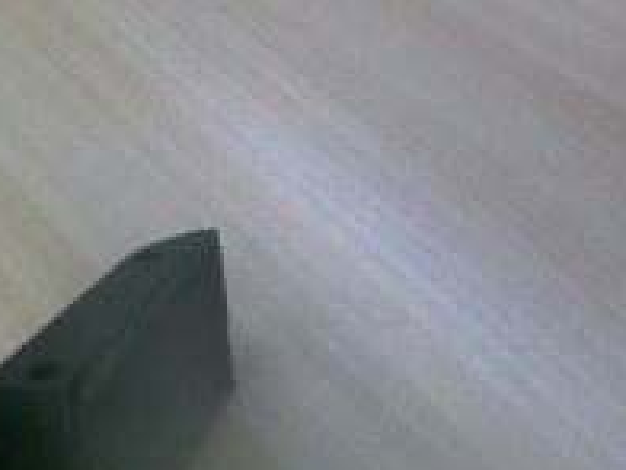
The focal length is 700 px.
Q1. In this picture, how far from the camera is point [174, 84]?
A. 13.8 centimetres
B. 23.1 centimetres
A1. A.

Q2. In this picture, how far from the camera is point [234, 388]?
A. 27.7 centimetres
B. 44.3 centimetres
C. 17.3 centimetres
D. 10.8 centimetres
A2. D.

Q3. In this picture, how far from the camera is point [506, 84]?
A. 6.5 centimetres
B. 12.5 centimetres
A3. B.

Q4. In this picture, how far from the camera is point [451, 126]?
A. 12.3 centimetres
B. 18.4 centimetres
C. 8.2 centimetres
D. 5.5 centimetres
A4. A.

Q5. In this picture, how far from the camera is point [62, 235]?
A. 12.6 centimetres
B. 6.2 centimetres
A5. A.

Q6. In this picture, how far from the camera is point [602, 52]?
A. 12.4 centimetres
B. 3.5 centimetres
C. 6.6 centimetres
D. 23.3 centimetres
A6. A.

